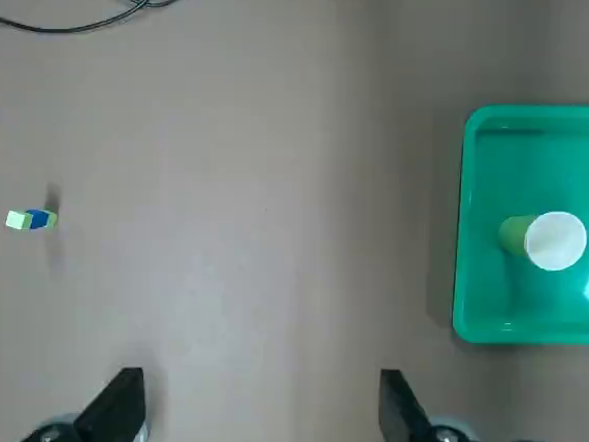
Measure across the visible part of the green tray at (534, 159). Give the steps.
Physical size: about 33.1 cm
Edges: (533, 106), (533, 342)
Size in the image = 342 - 106 = 236 px
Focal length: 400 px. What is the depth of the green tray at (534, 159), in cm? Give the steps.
Distance from the camera = focal length * physical size / size in the image = 400 * 33.1 / 236 = 56.1 cm
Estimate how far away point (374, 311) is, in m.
0.60
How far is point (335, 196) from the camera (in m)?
0.58
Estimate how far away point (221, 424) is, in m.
0.62
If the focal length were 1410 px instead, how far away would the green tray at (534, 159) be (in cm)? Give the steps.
Distance from the camera = focal length * physical size / size in the image = 1410 * 33.1 / 236 = 197.8 cm
